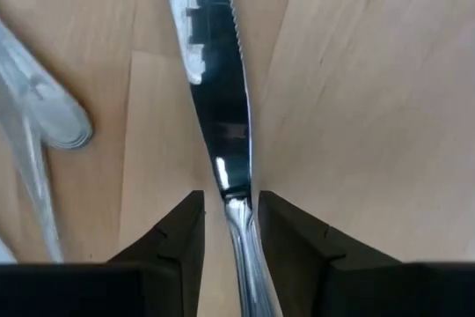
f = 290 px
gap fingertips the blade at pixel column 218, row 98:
41 mm.
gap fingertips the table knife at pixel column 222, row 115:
34 mm.
